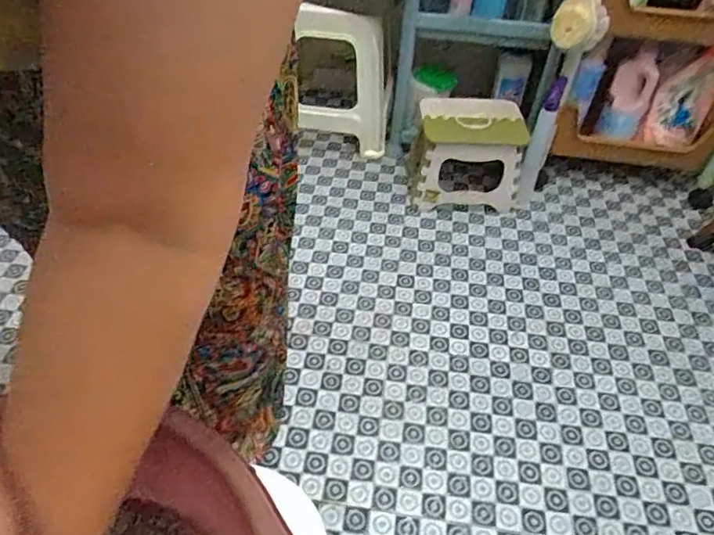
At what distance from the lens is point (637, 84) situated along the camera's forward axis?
1.272 meters

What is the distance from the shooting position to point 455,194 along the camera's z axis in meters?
1.330

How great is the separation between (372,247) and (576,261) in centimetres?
46.0

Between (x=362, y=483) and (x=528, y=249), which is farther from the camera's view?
(x=528, y=249)

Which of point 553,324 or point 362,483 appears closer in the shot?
point 362,483

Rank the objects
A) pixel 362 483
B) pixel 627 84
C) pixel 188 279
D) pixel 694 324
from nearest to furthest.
pixel 188 279
pixel 362 483
pixel 694 324
pixel 627 84

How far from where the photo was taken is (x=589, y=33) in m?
1.038

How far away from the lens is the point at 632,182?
151.0cm

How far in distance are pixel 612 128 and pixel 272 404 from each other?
111.8 centimetres

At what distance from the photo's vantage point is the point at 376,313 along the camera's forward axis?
109.1 centimetres

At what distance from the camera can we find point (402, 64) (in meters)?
1.339

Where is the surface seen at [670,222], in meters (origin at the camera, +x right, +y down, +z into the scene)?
(0.769, -0.110, 1.339)

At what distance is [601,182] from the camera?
1378mm

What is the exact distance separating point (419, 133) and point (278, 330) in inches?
32.20

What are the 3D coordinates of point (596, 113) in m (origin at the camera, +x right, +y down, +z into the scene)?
(0.613, -0.393, 1.396)

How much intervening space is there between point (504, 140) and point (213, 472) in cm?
107.0

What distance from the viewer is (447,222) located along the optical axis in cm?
127.5

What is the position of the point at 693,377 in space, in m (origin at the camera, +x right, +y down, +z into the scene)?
(0.637, 0.208, 1.034)

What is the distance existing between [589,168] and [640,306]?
427 millimetres

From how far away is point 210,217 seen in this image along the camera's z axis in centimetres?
23.8

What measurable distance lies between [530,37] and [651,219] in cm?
52.3

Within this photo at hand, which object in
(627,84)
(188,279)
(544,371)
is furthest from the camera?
(627,84)
